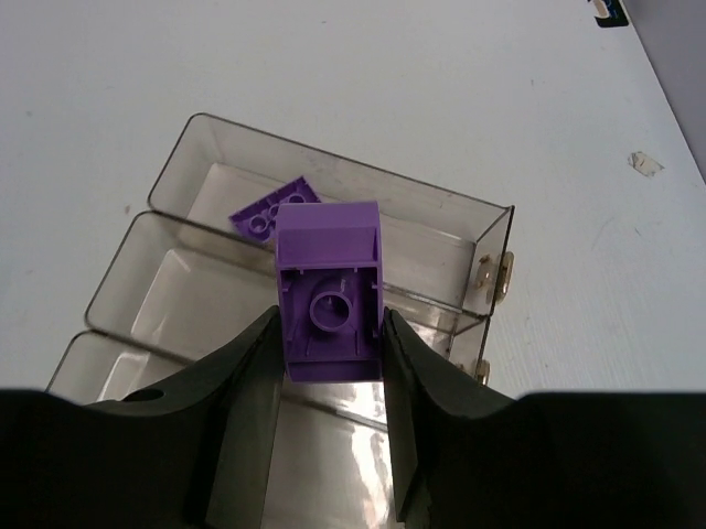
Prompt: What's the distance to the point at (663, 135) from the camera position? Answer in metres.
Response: 0.396

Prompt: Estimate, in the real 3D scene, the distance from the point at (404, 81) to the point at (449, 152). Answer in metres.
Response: 0.081

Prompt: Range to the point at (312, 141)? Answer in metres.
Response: 0.360

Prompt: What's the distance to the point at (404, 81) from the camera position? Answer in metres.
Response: 0.388

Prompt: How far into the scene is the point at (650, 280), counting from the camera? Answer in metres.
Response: 0.351

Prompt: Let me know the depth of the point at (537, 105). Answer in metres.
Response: 0.394

